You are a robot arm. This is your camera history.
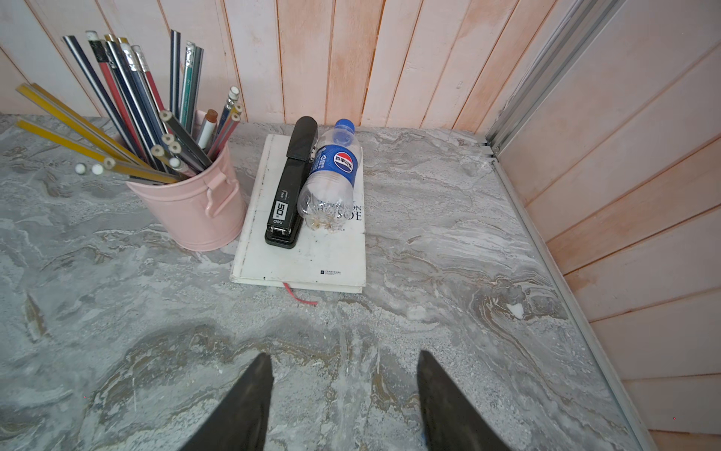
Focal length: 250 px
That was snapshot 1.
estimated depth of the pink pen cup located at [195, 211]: 247 mm
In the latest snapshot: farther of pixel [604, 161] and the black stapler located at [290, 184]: Pixel [604, 161]
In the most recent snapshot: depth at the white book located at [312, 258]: 298 mm
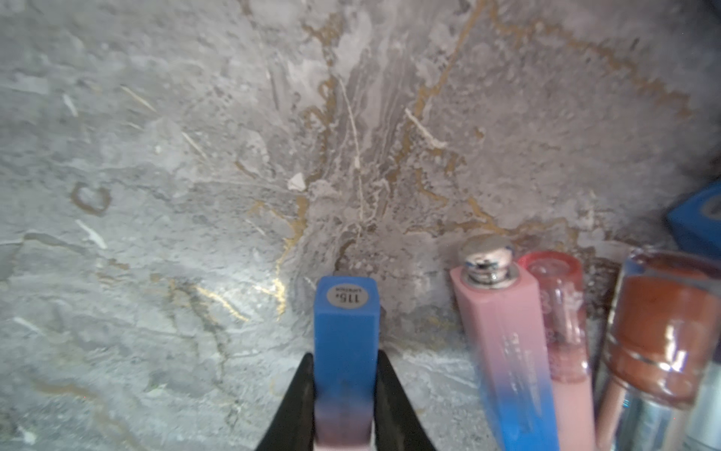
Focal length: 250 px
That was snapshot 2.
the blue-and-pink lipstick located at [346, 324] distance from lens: 74 mm
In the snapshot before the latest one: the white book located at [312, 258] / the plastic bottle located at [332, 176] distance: 92 mm
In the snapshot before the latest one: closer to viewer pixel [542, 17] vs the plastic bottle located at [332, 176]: The plastic bottle located at [332, 176]
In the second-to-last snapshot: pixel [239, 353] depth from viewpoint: 255 mm
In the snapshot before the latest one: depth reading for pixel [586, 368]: 293 mm
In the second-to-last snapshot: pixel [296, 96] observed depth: 422 mm
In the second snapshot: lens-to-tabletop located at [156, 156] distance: 88 mm
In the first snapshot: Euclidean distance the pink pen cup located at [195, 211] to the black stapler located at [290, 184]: 99 mm
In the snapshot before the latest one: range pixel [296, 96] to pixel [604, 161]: 466 mm
